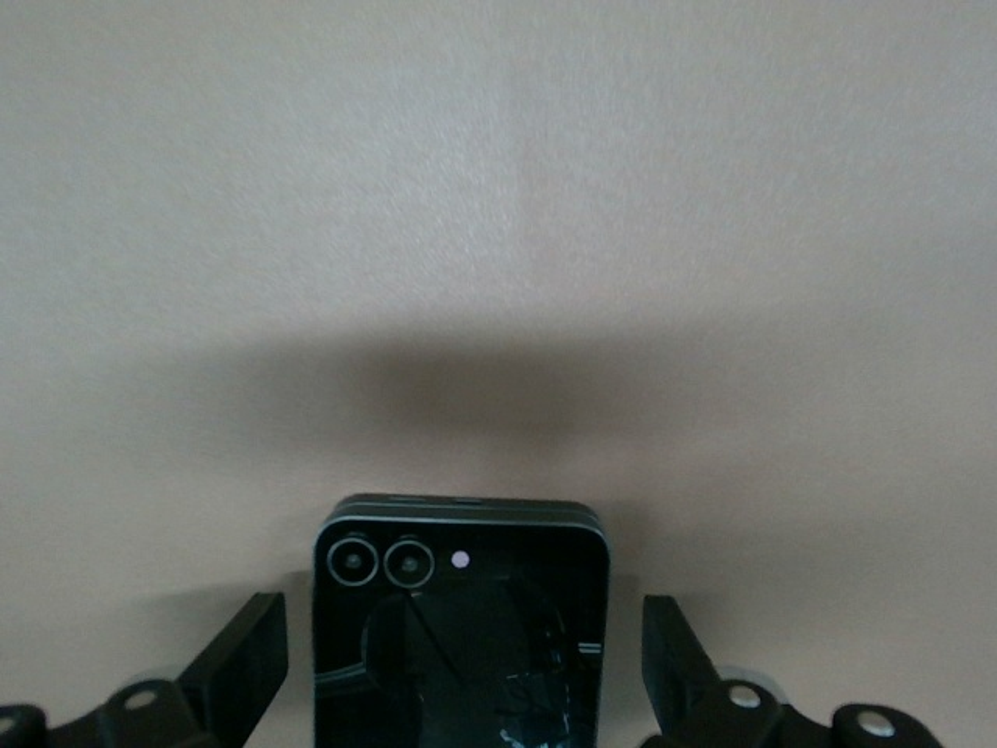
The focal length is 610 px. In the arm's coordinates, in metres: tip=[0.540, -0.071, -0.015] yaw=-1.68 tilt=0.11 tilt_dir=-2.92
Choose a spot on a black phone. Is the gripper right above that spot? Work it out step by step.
Black phone: at (458, 608)
Spot straight below the gripper: (465, 609)
Offset right in the picture ≈ -0.001 m
Offset up in the picture ≈ 0.014 m
Picture right, in the arm's axes = (cos(yaw), sin(yaw)) = (cos(-1.68), sin(-1.68)) = (-0.109, -0.994)
Picture up, in the arm's axes = (-sin(yaw), cos(yaw)) = (0.994, -0.109)
Move = offset right · picture right + offset up · picture up = -0.001 · (-0.109, -0.994) + 0.014 · (0.994, -0.109) = (0.014, -0.001) m
Target = tip + move = (0.540, -0.071) + (0.014, -0.001) = (0.554, -0.072) m
Length of the move = √(0.014² + (-0.001)²) = 0.014 m
Lined up (within 0.02 m)? 0.014 < 0.02, so yes
